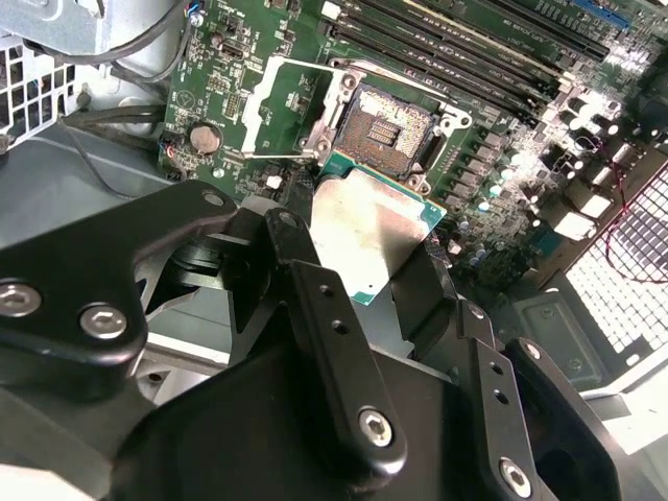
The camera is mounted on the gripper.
[request] If I drew a straight line from point (267, 326) to point (433, 373), how long would it be?
A. 84 mm
B. 39 mm
C. 57 mm
[reply] B
[request] If I'm looking through this camera, how far away is point (439, 256)?
A. 67 mm
B. 15 mm
C. 143 mm
D. 31 mm
[reply] C
[request] Which is at a greater distance from the camera, point (662, 270) or point (433, 373)?
A. point (662, 270)
B. point (433, 373)
[reply] A
[request] Give me the range from the camera to point (430, 146).
A. 760 mm
B. 1234 mm
C. 468 mm
D. 288 mm
[reply] D
